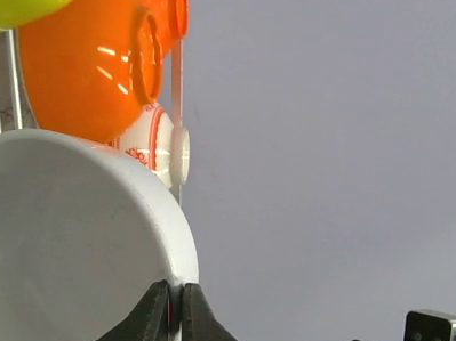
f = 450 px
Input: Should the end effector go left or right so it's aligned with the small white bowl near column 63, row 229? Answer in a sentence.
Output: Relative to the gripper, the small white bowl near column 63, row 229 is on the left.
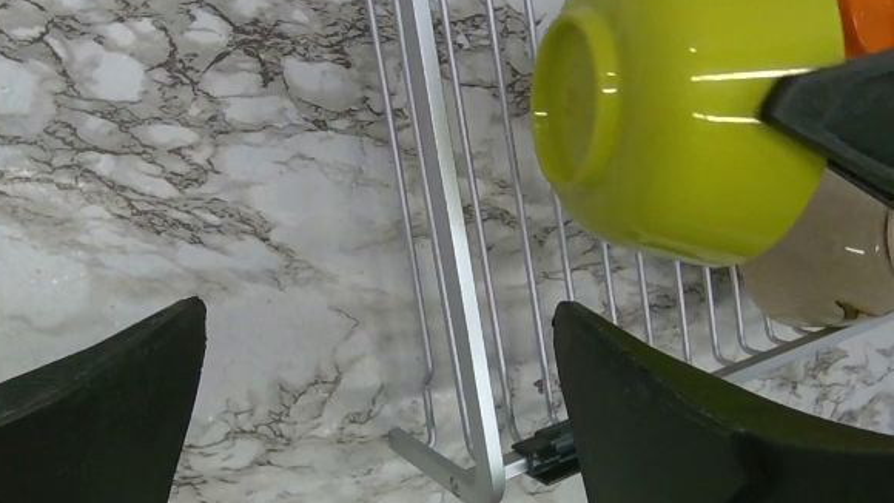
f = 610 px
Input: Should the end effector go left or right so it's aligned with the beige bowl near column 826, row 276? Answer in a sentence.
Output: Relative to the gripper, the beige bowl near column 826, row 276 is on the right.
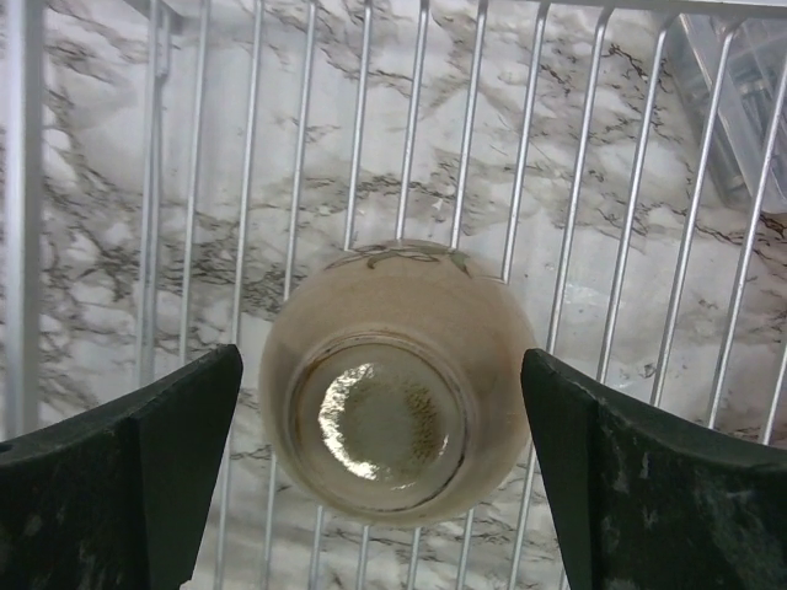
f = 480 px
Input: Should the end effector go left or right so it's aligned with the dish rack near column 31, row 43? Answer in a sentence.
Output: Relative to the gripper, the dish rack near column 31, row 43 is on the left.
